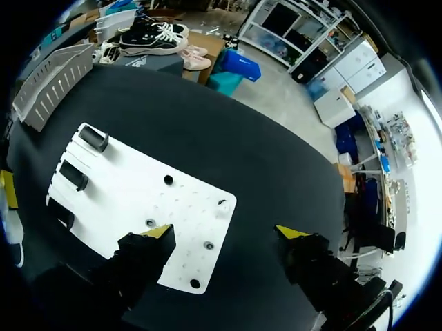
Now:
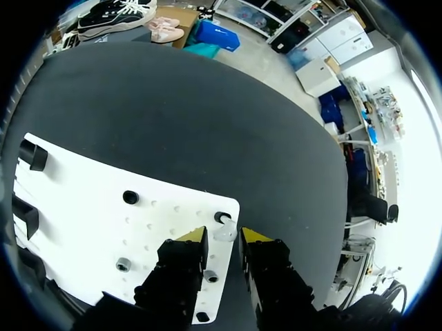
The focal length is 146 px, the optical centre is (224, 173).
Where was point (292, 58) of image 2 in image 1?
[311, 89]
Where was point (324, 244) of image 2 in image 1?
hidden
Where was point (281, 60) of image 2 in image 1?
[300, 90]
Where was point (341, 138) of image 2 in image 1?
[354, 169]
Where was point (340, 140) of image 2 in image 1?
[353, 170]
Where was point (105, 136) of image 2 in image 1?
[154, 141]
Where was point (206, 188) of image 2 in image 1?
[216, 184]
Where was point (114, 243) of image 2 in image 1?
[148, 208]
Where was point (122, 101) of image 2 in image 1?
[167, 121]
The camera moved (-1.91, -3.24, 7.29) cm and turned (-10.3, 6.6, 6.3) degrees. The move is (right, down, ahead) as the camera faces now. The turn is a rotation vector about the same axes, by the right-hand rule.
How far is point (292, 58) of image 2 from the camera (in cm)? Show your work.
In image 1: (311, 89)
Lens distortion: too large to triangulate
Depth ≈ 183.3 cm
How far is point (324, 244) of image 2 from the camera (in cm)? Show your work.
In image 1: hidden, so can't triangulate
Depth ≈ 22.3 cm
